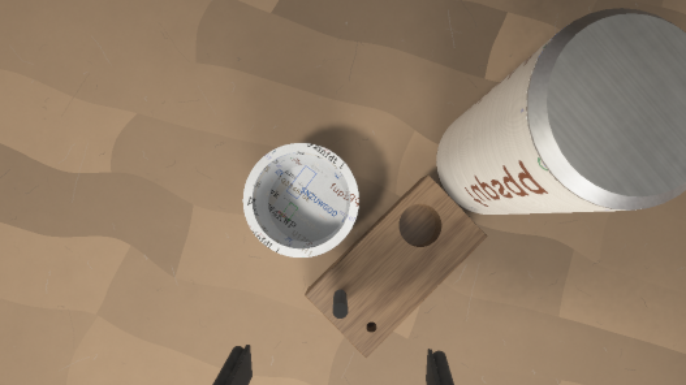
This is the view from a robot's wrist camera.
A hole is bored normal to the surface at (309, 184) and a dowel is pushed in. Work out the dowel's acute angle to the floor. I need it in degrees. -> 90°
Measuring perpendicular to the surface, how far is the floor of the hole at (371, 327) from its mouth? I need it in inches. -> 0.4 inches
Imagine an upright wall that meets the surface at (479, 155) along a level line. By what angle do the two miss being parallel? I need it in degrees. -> 0°
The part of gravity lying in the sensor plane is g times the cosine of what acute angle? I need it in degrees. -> 86°
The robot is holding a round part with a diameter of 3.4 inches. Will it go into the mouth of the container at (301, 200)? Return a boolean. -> False
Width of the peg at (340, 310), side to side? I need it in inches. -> 0.3 inches
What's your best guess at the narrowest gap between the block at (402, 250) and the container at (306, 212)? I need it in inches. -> 0.3 inches
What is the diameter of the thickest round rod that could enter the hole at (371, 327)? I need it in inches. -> 0.2 inches
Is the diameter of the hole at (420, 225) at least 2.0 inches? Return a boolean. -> False
